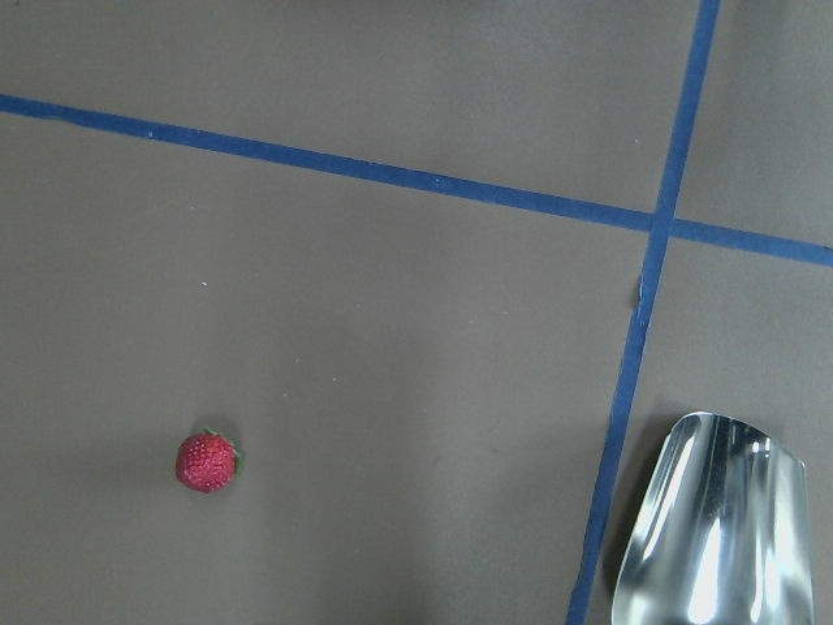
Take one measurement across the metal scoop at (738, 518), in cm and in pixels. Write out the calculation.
Real size ≈ 8.6 cm
Opposite edges: (637, 518), (808, 518)
Size in pixels = 808 - 637 = 171 px
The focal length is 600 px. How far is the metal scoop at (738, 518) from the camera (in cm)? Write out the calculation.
Depth = focal length × real size / size in pixels = 600 × 8.6 / 171 = 30.2 cm
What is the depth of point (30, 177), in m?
0.34
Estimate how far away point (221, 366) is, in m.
0.34
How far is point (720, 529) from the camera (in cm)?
30.5
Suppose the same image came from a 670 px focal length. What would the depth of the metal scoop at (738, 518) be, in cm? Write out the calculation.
Depth = focal length × real size / size in pixels = 670 × 8.6 / 171 = 33.7 cm
